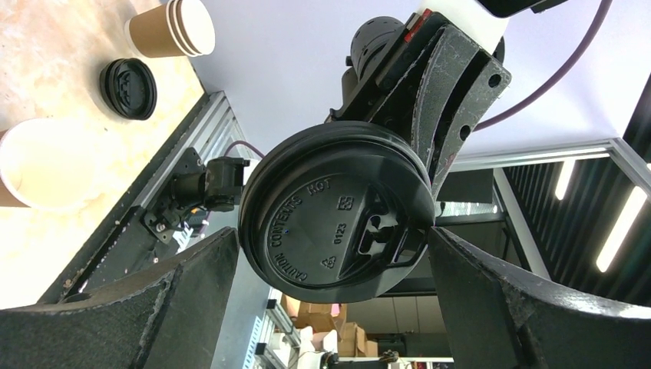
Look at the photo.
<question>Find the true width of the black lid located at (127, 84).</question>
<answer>Approximately 8.5 cm.</answer>
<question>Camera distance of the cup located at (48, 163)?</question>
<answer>The cup located at (48, 163) sits about 36.9 cm away.</answer>
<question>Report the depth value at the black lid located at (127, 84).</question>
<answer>That's 50.2 cm.</answer>
